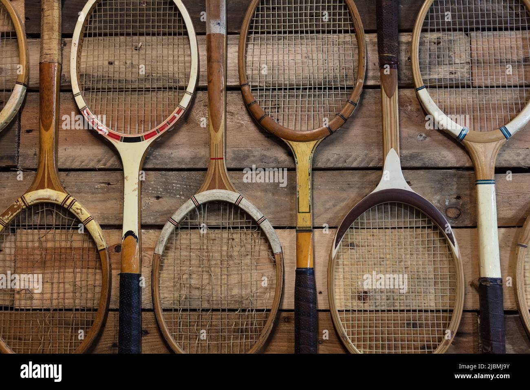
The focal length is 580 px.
> At what distance from the camera does the racket handle at (490,267) appear?
103.3 cm
> Find the distance between the spot at (411,230) and the camera.
106.6 cm
> How far do you reckon the white racket throat insert at (392,174) is from the leather racket grip at (305,311)?
29.6 cm
> Roughly how far is the racket handle at (490,267) from the spot at (234,253) in the actual scene?
46.0 cm
> Depth of the white racket throat insert at (392,174) from the viewer?
106.8 cm
